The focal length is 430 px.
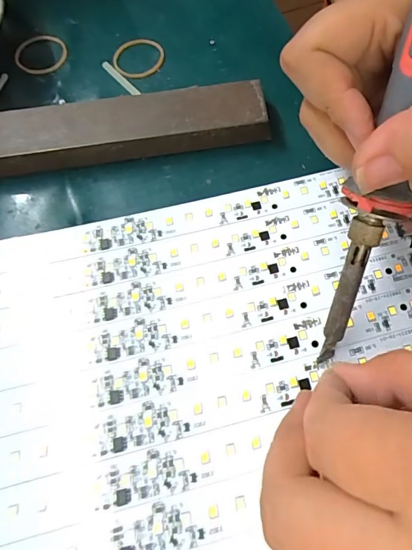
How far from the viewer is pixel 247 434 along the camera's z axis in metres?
0.18

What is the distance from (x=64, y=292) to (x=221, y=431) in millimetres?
93

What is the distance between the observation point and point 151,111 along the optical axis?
0.23 metres

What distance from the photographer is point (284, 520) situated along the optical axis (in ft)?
0.42

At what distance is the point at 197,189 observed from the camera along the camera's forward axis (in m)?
0.23

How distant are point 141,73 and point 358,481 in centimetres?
24.8

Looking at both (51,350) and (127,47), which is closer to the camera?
(51,350)

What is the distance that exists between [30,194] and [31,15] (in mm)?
153

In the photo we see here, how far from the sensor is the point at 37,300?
0.702 ft

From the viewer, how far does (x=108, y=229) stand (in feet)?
0.73

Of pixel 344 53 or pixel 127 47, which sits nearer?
pixel 344 53

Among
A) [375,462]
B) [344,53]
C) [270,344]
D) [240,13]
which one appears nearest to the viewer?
[375,462]

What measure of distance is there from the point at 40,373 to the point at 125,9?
244mm

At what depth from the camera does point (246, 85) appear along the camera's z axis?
0.757 ft

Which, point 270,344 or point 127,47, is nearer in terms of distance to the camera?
point 270,344

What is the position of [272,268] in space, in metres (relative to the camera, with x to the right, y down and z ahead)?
(0.032, -0.004, 0.205)

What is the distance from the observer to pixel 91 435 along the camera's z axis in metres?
0.19

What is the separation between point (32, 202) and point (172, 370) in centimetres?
12.1

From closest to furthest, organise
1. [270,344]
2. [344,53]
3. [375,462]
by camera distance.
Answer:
1. [375,462]
2. [344,53]
3. [270,344]

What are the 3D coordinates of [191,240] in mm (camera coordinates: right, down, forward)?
(-7, -18, 215)

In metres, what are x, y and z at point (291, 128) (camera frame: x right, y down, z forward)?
(0.050, -0.085, 0.240)

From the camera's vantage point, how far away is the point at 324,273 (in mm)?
200

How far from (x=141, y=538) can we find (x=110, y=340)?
0.07 metres
